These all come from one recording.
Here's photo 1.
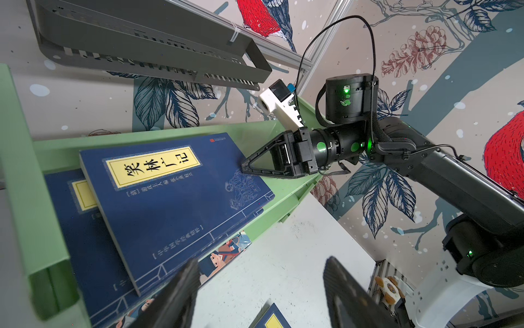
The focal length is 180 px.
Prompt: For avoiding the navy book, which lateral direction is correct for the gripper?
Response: right

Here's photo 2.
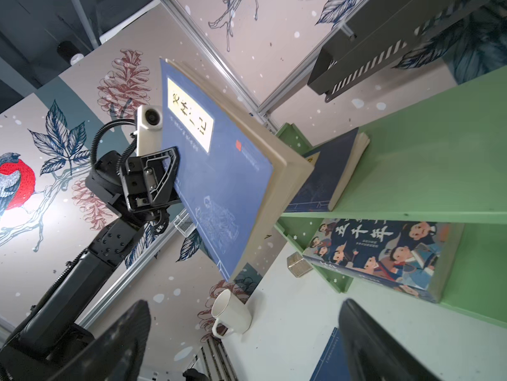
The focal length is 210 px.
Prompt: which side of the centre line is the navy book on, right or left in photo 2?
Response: right

